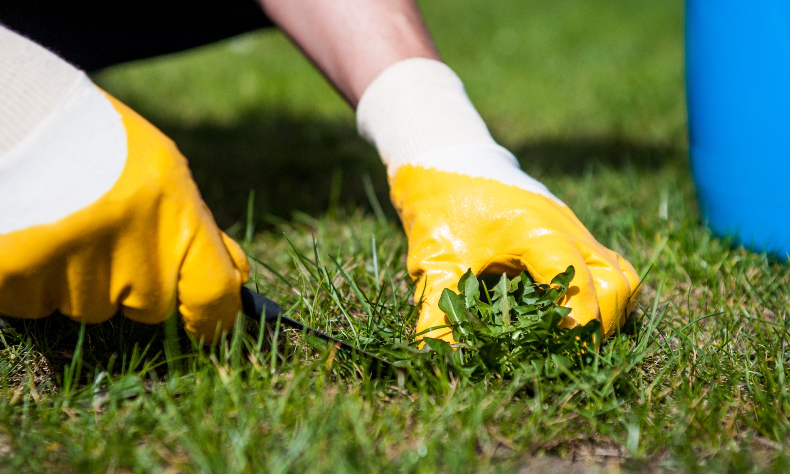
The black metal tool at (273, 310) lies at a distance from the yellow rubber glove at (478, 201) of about 13 centimeters.
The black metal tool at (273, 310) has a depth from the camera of 44 centimeters.
